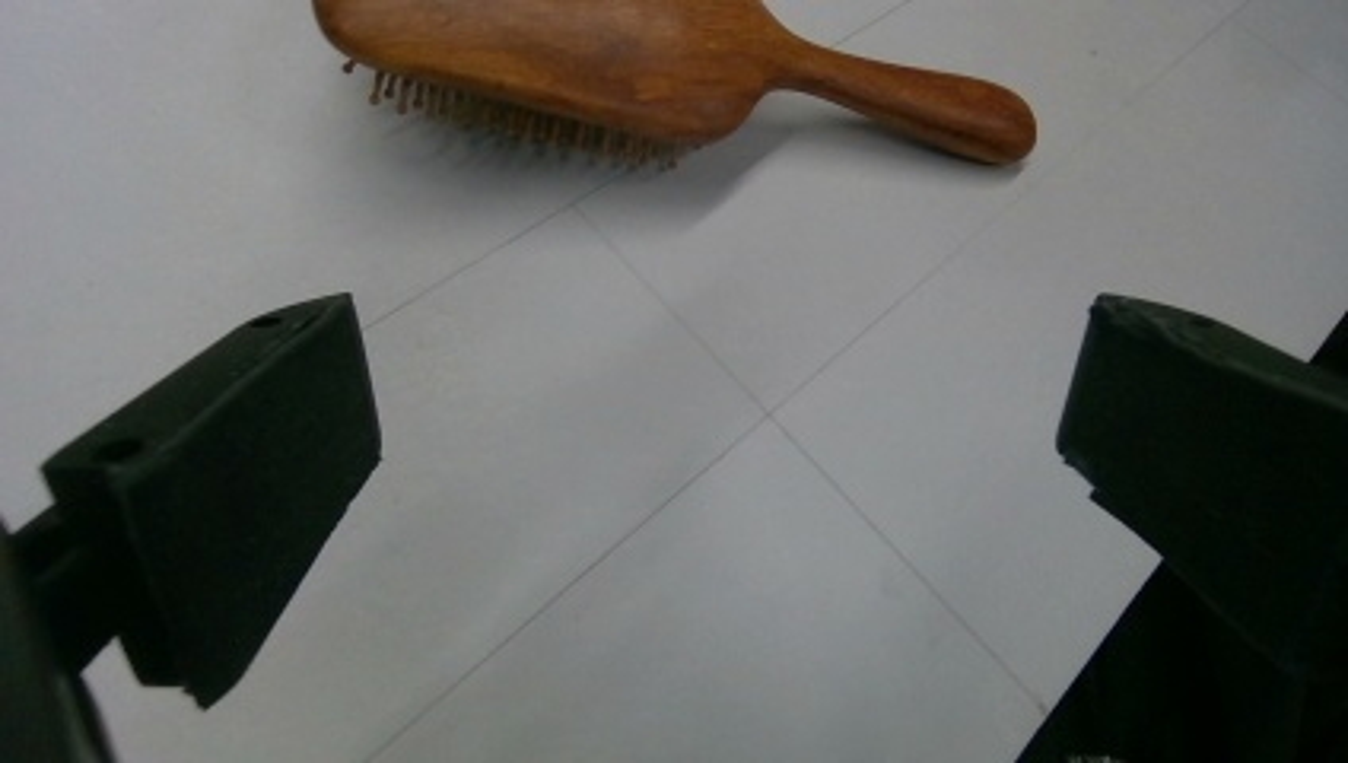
Is the brush handle's width bigger than 1 centimeter? -> Yep.
how far away is the brush handle from the camera in this shot -> Looks like 23.6 centimeters.
